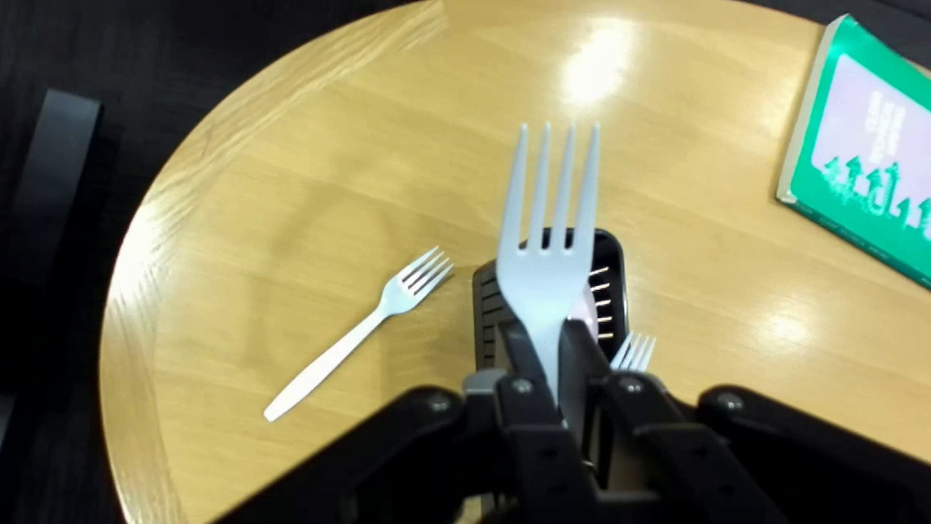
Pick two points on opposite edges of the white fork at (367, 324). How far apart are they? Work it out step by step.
Physical span ≈ 17.3 cm
Opposite edges: (265, 417), (444, 255)
Span in pixels = √((444 - 265)² + (417 - 255)²) = 241 px
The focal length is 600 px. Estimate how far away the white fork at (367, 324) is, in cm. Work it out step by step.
Distance from the camera = focal length · physical span / span in pixels = 600 · 17.3 / 241 = 43.1 cm
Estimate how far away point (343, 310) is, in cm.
42.7
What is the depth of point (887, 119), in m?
0.588
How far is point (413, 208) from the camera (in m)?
0.454
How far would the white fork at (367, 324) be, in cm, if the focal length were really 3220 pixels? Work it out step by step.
Distance from the camera = focal length · physical span / span in pixels = 3220 · 17.3 / 241 = 231.1 cm
